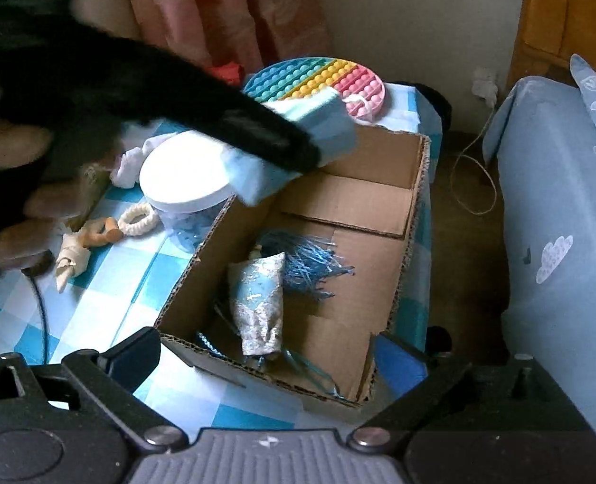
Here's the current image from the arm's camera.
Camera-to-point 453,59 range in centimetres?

Measured from the camera, point 453,59 is 97.7 cm away.

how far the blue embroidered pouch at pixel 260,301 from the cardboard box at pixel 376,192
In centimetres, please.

The blue embroidered pouch at pixel 260,301 and the cardboard box at pixel 376,192 sit about 16.4 cm from each other.

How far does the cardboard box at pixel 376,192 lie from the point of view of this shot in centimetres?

In this image, the depth of the cardboard box at pixel 376,192 is roughly 33.2 cm.

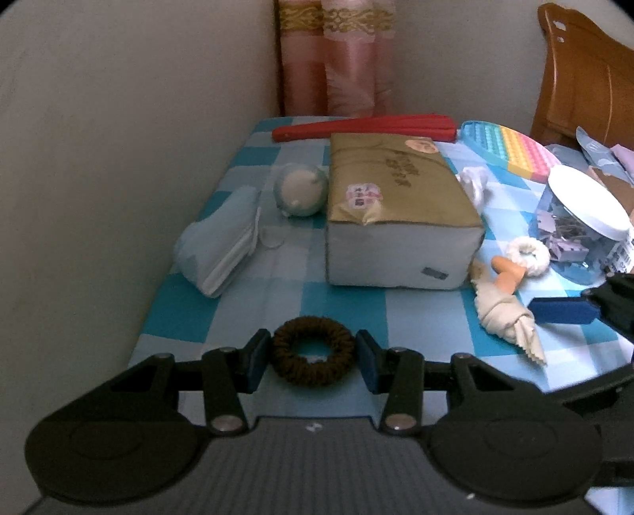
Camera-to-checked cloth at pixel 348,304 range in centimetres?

Measured from the camera, the checked cloth at pixel 348,304 is 18.9 cm away.

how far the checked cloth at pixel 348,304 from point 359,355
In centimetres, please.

The checked cloth at pixel 348,304 and point 359,355 sit about 5.8 cm from each other.

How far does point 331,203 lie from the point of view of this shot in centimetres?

In this image, the depth of point 331,203 is roughly 16.6 cm.

